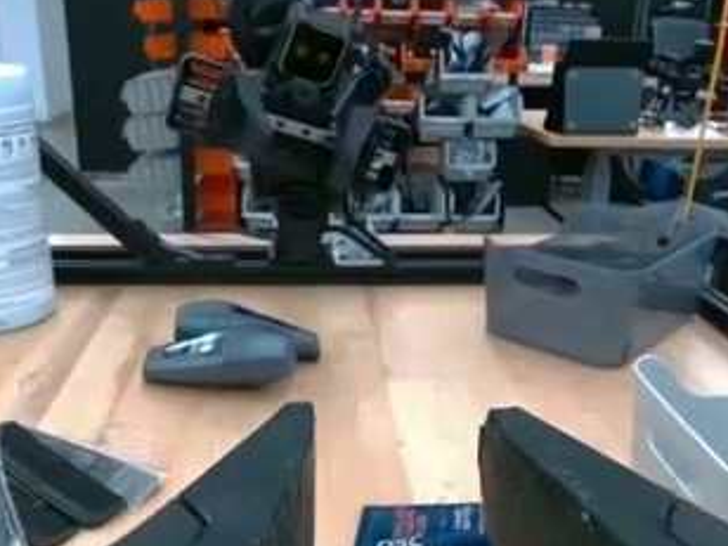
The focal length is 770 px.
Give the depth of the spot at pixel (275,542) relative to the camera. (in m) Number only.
0.068
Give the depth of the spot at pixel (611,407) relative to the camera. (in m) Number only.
0.534
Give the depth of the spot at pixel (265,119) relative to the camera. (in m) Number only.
0.522
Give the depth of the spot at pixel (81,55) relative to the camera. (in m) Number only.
4.283
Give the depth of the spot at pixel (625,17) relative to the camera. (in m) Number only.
4.676
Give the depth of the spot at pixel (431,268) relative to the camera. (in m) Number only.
0.772
